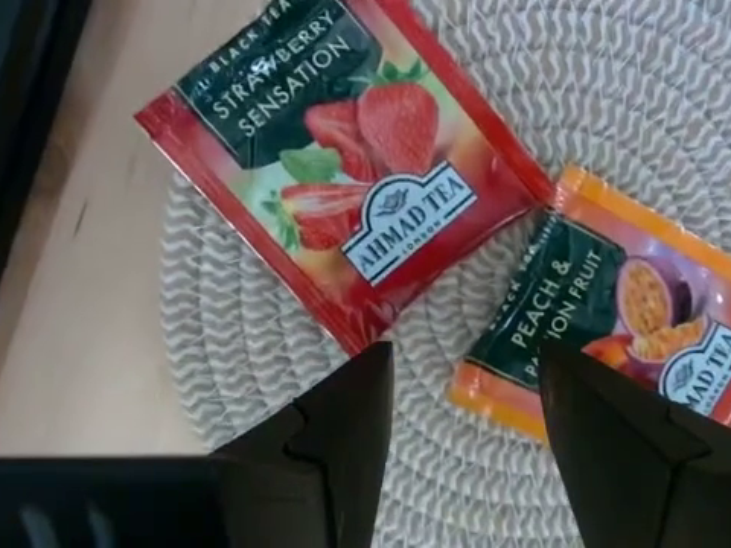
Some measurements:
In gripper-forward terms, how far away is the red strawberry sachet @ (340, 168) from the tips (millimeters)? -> Around 18mm.
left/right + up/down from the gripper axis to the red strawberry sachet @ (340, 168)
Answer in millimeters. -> Left: 29mm and up: 41mm.
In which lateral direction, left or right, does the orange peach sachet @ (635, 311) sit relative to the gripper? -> Right.
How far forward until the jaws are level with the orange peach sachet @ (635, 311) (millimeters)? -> Around 16mm.
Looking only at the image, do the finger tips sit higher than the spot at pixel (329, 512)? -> Yes.
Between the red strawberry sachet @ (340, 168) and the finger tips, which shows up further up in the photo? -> The red strawberry sachet @ (340, 168).
